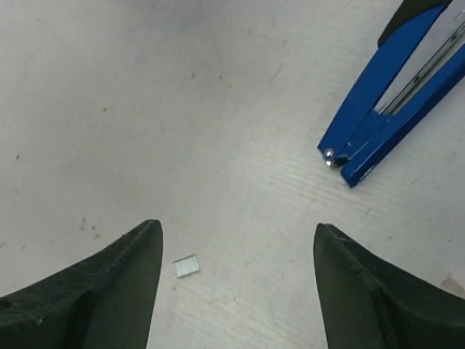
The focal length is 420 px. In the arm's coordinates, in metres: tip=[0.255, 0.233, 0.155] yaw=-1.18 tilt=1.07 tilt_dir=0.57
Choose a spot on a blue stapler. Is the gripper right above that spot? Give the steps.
Blue stapler: at (384, 105)
Spot straight below the gripper: (307, 243)
Error right in the picture ≈ 0.056 m
Error up in the picture ≈ 0.087 m
Picture right, in the arm's axes = (cos(yaw), sin(yaw)) = (cos(-1.18), sin(-1.18)) = (0.381, -0.925)
Picture up, in the arm's axes = (-sin(yaw), cos(yaw)) = (0.925, 0.381)
Move = error right × picture right + error up × picture up = 0.056 × (0.381, -0.925) + 0.087 × (0.925, 0.381) = (0.102, -0.019) m
Target = tip + move = (0.255, 0.233) + (0.102, -0.019) = (0.357, 0.214) m
Distance to move = √(0.102² + (-0.019)²) = 0.104 m
Lined up (within 0.02 m)? 0.104 ≥ 0.02, so no
